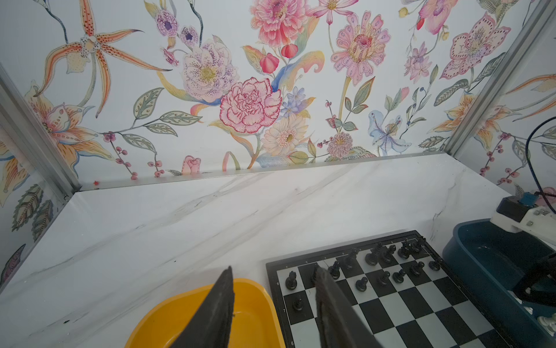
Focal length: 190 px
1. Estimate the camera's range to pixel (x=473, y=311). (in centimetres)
about 29.3 cm
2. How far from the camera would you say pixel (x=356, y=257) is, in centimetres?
about 31.9 cm
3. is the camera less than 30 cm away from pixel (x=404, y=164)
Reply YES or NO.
NO
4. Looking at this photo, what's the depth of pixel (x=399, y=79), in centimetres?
about 55.5 cm
